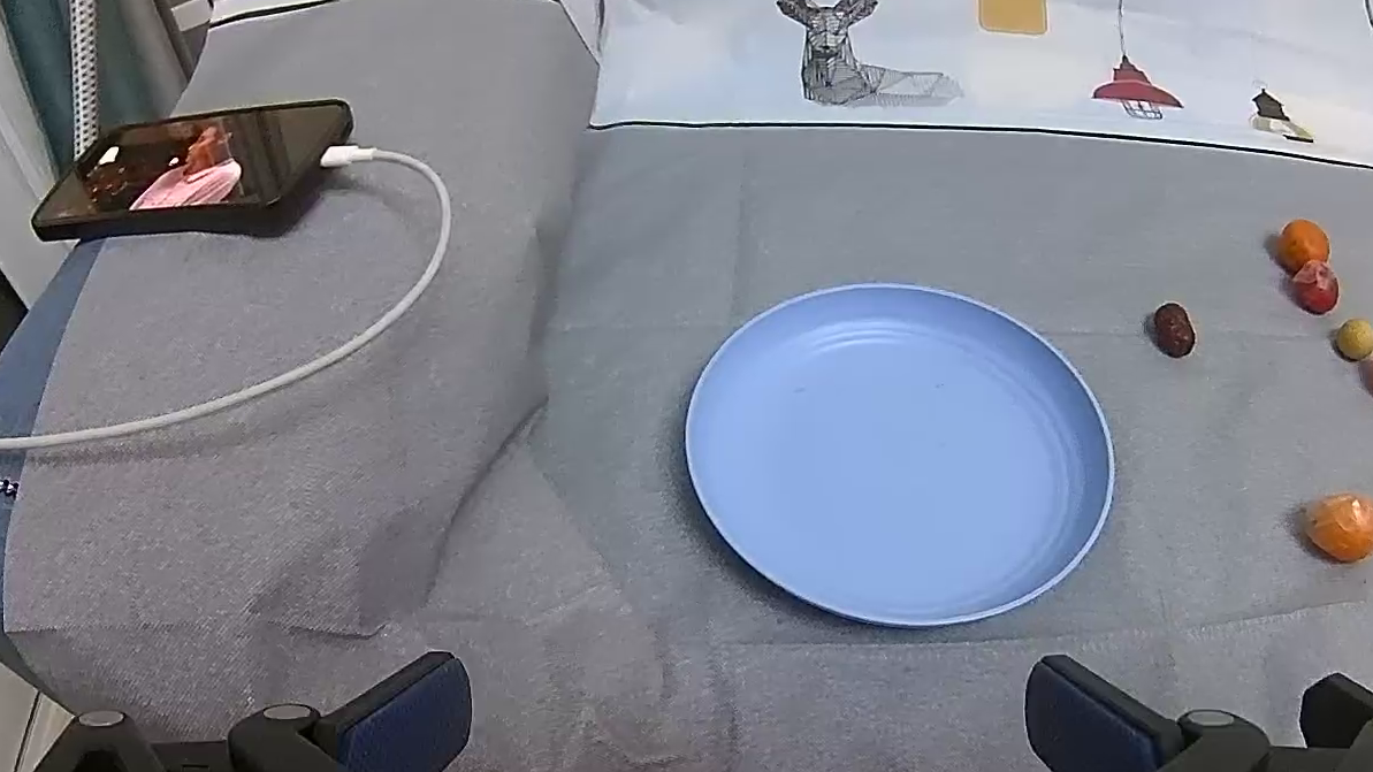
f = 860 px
How much distance separates the camera from the blue plate at (897, 451)? -> In this image, the depth of the blue plate at (897, 451) is roughly 15.9 inches.
Give me the width of the blue plate at (897, 451), please. -> The real width of the blue plate at (897, 451) is roughly 7.8 inches.
I need to know which is nearer the camera, the phone at (213, 172) or the orange fruit at (1299, 244). -> Measured from the camera, the closer of the phone at (213, 172) and the orange fruit at (1299, 244) is the phone.
Work out how far the blue plate at (897, 451) is from the orange fruit at (1299, 244). -> In the real scene, the blue plate at (897, 451) and the orange fruit at (1299, 244) are separated by 13.0 inches, point to point.
